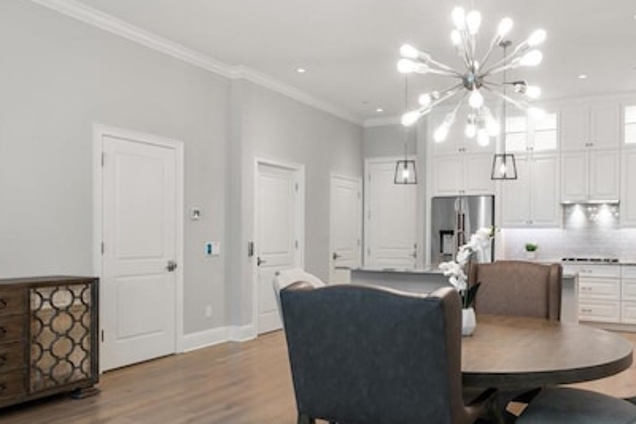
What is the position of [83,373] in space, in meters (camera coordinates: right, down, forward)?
(-1.65, 1.16, 3.85)

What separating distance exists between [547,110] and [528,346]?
531 cm

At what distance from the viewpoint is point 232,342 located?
5.64 meters

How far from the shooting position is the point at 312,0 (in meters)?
4.05

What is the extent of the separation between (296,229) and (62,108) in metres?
3.09

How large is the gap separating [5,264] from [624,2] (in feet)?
15.9

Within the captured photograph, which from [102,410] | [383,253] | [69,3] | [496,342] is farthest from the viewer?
[383,253]

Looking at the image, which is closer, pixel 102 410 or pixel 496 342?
pixel 496 342

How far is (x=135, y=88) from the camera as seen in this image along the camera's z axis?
15.7 feet

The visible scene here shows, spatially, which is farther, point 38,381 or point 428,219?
point 428,219

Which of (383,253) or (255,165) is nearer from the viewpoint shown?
(255,165)

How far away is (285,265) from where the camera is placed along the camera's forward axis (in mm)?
6523

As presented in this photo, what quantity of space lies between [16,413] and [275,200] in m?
3.47

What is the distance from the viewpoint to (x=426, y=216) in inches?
281

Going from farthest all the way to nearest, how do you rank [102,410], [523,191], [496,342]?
1. [523,191]
2. [102,410]
3. [496,342]

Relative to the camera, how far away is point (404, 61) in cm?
270

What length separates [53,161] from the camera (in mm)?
4123

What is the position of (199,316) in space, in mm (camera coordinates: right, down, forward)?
(-1175, 1063, 5382)

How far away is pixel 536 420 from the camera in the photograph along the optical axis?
1.93 m

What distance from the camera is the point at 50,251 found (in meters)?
4.08

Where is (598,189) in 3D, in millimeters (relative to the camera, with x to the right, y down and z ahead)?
(3423, -271, 6157)

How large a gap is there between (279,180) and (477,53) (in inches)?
106

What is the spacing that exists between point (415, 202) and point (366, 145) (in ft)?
4.01
